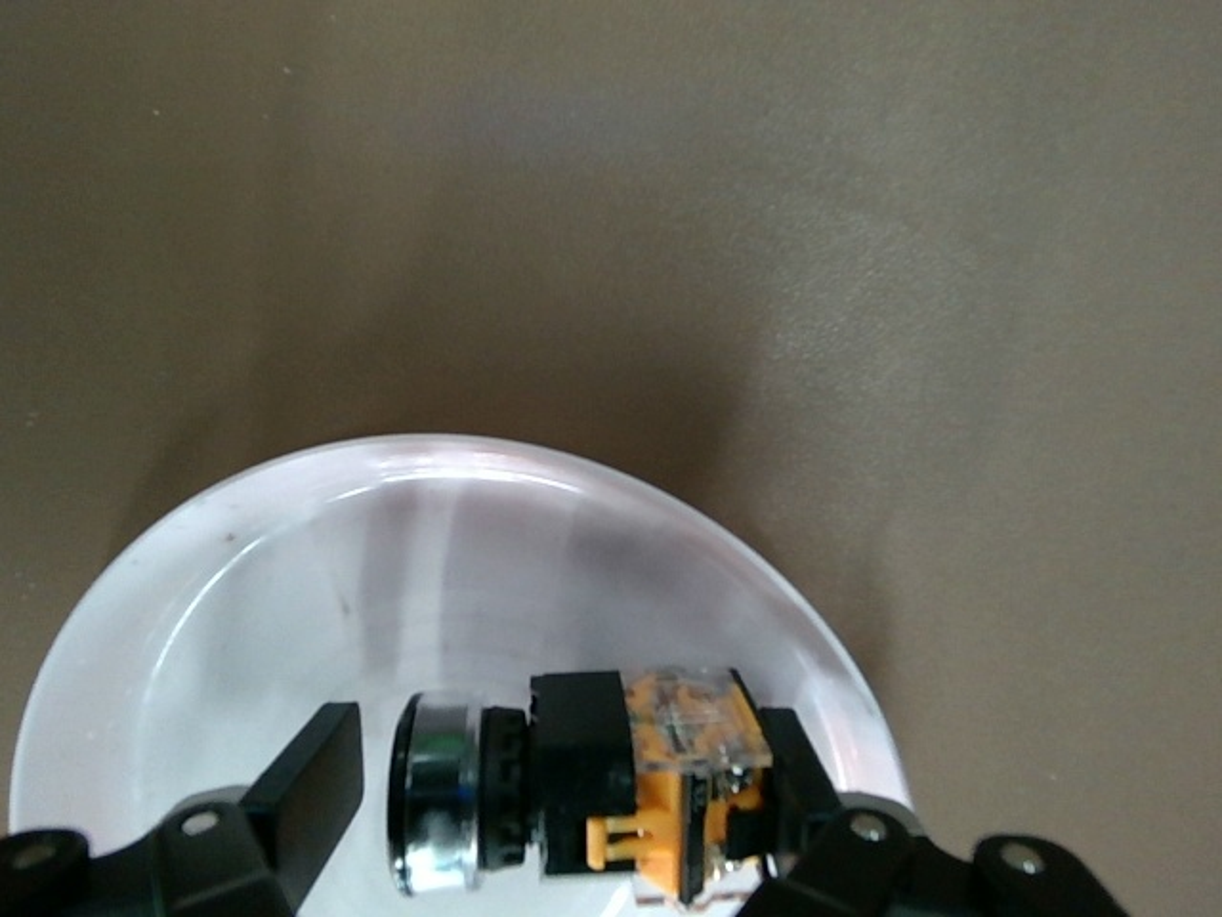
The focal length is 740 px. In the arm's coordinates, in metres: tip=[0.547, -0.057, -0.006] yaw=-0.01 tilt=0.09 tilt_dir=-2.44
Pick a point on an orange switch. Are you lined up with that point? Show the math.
Orange switch: at (642, 772)
Going straight down, the gripper lands at: (566, 730)
Offset right in the picture ≈ 0.018 m
Offset up in the picture ≈ 0.013 m (as if seen from straight overhead; perspective puts the point's pixel below the landing spot)
Picture right, in the arm's axes = (cos(yaw), sin(yaw)) = (cos(-0.01), sin(-0.01)) = (1.000, -0.010)
Picture up, in the arm's axes = (-sin(yaw), cos(yaw)) = (0.010, 1.000)
Move = offset right × picture right + offset up × picture up = 0.018 × (1.000, -0.010) + 0.013 × (0.010, 1.000) = (0.018, 0.013) m
New position = tip + move = (0.547, -0.057) + (0.018, 0.013) = (0.565, -0.044) m
Length of the move = √(0.018² + 0.013²) = 0.022 m
Lined up (within 0.02 m)? 0.022 ≥ 0.02, so no
